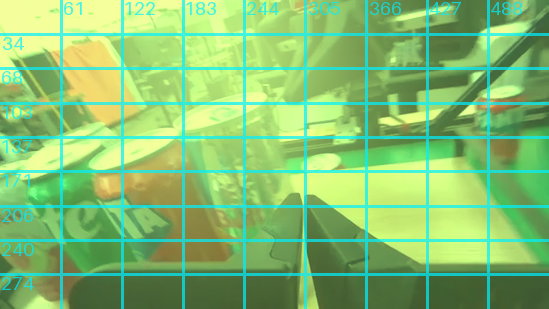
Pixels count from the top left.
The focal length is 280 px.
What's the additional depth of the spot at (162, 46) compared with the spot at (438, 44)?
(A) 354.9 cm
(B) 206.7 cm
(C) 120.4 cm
A
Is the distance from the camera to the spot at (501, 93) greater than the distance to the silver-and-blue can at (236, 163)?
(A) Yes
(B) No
A
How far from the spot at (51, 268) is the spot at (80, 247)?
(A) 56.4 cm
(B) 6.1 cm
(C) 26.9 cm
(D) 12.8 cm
B
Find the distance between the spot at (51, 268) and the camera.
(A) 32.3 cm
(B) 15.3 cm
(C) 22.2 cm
C
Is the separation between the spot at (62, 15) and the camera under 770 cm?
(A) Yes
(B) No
A
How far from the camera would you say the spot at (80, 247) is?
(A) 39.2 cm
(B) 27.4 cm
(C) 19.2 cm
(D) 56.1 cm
C
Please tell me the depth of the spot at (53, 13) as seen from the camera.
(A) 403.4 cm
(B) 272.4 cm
A
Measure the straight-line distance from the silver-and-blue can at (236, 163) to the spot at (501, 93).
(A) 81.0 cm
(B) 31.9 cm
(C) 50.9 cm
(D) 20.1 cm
C
